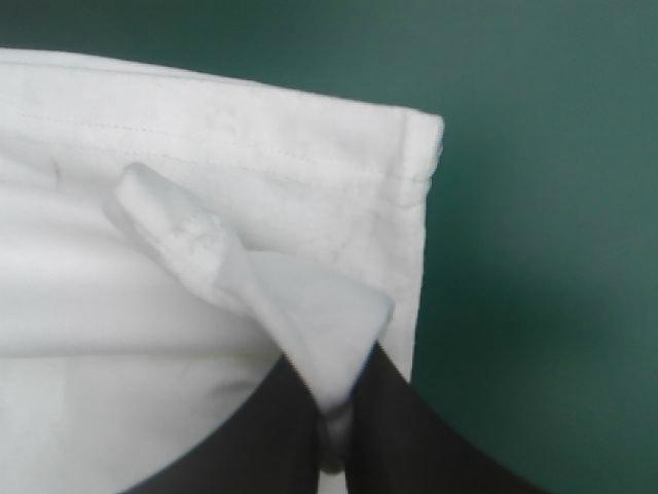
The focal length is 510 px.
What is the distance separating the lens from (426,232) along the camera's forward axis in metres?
0.137

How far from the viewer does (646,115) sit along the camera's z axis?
0.122 m

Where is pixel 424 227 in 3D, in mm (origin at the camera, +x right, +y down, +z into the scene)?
(25, 1, 134)

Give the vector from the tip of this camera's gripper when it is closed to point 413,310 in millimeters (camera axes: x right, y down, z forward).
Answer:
(21, -9, 12)

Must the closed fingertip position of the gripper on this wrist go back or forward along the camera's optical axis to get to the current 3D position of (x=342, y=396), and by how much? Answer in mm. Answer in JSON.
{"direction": "back", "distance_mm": 26}

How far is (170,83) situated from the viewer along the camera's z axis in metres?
0.139

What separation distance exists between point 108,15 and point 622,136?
0.465 feet

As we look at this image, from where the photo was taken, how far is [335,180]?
13.5 centimetres

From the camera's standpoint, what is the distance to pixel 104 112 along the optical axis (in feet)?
0.467

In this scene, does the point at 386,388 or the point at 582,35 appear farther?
the point at 582,35

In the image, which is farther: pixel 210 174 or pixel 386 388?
pixel 210 174

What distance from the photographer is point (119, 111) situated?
0.142 m

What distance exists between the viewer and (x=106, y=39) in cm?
14.9

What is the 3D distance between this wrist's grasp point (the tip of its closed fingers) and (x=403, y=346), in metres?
0.023

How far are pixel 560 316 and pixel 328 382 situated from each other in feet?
0.234

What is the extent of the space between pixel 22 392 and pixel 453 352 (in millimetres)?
122

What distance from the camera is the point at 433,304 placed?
0.139m

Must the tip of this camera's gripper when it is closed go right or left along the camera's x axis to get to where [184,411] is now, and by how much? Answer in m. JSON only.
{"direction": "left", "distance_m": 0.040}

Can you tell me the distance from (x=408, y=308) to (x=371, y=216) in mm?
26

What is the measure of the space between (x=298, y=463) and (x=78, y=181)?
108 millimetres

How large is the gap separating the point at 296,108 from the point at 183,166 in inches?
1.38

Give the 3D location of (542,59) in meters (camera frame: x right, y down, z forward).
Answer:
(0.052, -0.040, 0.125)

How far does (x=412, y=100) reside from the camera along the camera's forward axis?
13.3 cm

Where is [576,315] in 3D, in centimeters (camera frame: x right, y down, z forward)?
(6.3, 2.4, 13.1)

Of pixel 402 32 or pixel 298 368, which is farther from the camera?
pixel 402 32
